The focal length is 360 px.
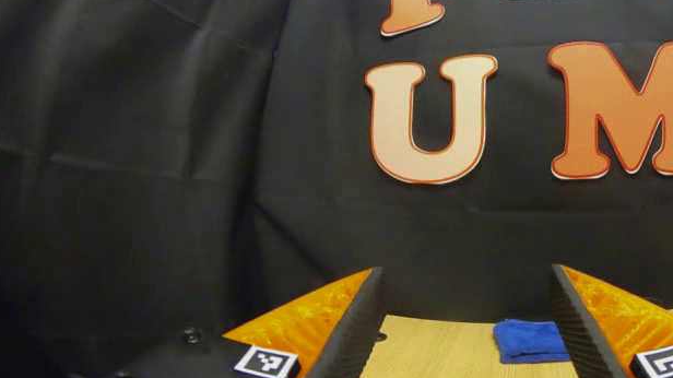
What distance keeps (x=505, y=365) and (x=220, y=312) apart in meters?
0.63

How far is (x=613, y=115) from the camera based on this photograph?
20.53 inches

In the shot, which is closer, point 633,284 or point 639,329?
point 639,329

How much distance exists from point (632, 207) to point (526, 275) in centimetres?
28.7

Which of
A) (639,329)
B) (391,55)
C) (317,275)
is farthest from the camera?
(317,275)

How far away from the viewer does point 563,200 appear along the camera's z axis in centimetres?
60.6

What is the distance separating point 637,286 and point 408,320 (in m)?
0.54

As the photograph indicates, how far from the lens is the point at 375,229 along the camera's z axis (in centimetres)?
85.9

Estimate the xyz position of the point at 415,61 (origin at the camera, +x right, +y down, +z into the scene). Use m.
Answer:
(0.183, -0.352, 0.786)

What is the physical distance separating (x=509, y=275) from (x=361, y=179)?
0.44 m

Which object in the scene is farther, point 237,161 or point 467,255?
point 237,161

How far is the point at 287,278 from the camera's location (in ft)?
3.24

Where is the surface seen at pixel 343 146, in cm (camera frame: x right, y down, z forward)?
(1.8, -12.2, 90.3)

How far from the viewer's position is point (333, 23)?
906 millimetres

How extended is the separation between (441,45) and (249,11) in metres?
0.57

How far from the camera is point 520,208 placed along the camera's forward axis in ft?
2.17

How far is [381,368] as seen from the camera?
0.59m

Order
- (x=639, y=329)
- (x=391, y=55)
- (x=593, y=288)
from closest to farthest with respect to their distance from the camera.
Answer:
(x=639, y=329)
(x=593, y=288)
(x=391, y=55)

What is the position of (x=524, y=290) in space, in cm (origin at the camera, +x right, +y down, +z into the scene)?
(38.9, 27.6, 67.3)

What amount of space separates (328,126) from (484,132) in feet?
1.36

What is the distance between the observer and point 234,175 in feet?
2.82

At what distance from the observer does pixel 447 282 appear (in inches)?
30.31
